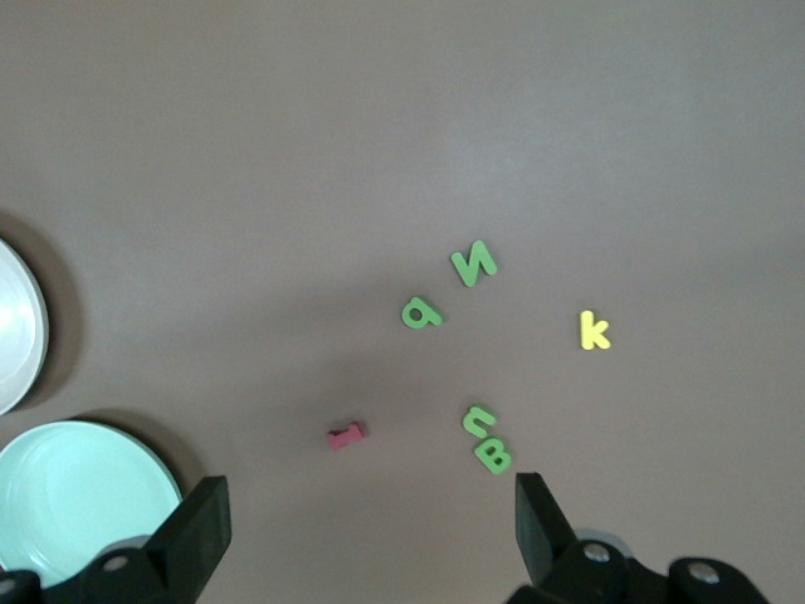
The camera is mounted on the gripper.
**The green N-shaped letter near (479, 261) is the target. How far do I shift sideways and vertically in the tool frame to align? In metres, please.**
right by 0.075 m and up by 0.067 m

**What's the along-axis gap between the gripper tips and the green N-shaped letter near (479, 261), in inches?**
~9.9 in

